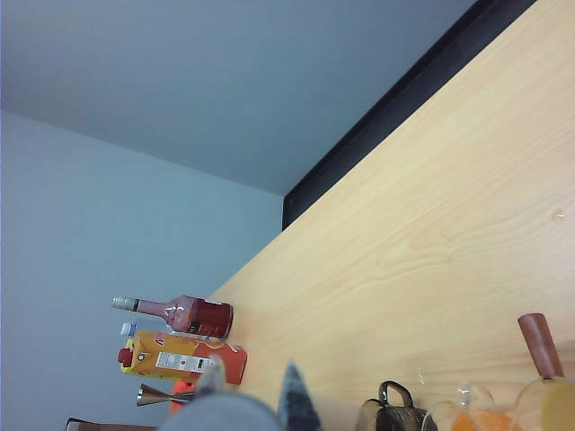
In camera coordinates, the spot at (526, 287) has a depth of 35.6 centimeters.
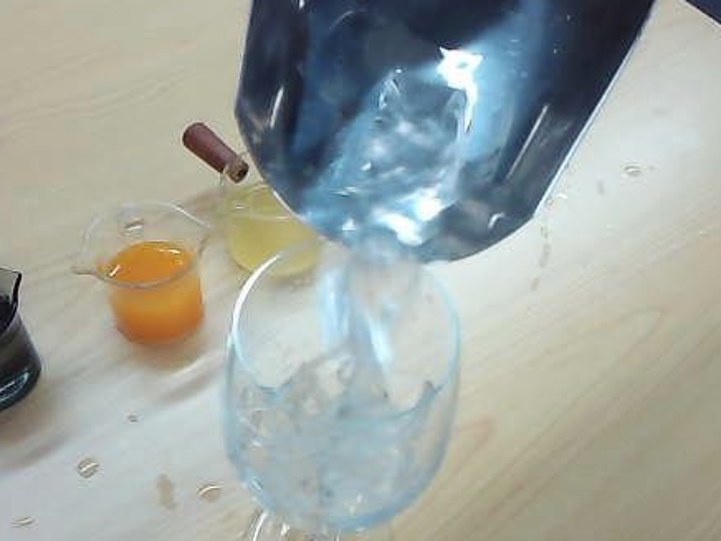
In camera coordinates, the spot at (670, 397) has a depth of 44.0 centimeters.
